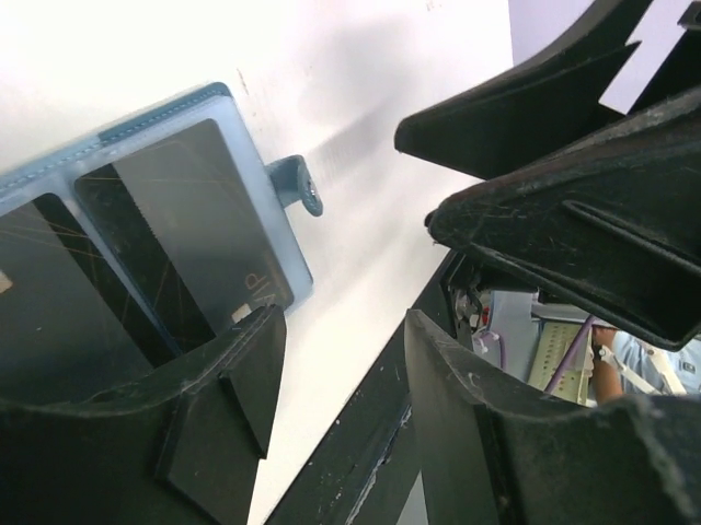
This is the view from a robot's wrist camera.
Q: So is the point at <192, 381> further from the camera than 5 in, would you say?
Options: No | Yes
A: No
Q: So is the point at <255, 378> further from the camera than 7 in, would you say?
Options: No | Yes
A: No
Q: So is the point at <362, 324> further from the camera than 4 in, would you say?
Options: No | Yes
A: Yes
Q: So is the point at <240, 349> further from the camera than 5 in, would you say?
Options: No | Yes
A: No
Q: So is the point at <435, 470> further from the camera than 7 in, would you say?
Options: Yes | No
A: No
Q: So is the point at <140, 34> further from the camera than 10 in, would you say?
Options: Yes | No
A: No
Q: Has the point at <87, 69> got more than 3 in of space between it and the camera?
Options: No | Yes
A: Yes
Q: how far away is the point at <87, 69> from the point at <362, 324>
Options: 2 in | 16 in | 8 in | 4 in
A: 8 in
